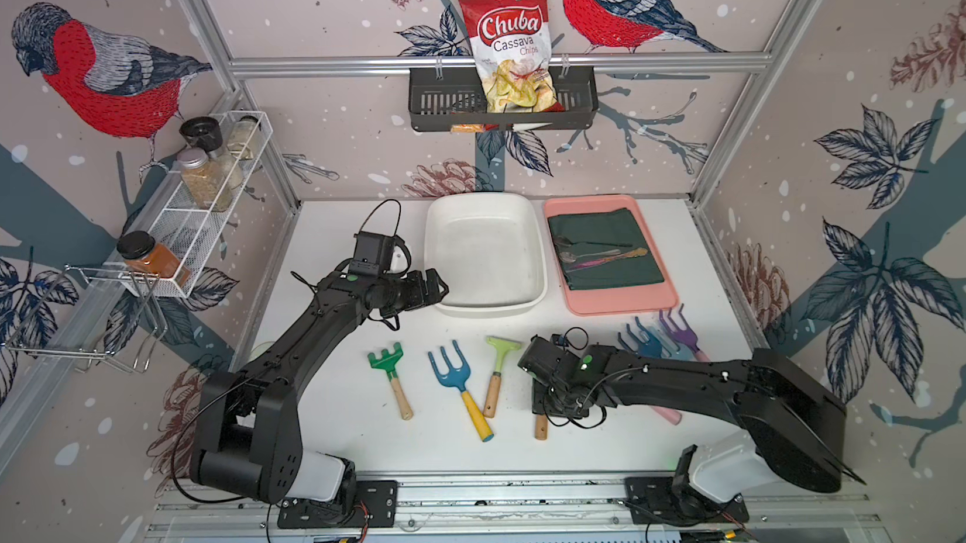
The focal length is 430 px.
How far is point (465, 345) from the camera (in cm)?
93.2
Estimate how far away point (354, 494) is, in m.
0.694
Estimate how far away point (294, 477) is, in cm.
46.7
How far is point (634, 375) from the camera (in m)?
0.565
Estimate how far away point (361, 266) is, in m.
0.685
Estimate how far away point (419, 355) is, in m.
0.929
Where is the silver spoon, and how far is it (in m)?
(567, 257), 1.069 m
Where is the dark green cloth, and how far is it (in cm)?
(620, 227), 115.3 cm
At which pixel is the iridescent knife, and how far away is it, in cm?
(640, 251), 110.0 cm
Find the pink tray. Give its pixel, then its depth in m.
(635, 298), 1.014 m
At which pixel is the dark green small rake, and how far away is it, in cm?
(388, 362), 92.0 cm
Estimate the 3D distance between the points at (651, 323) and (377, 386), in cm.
62.6
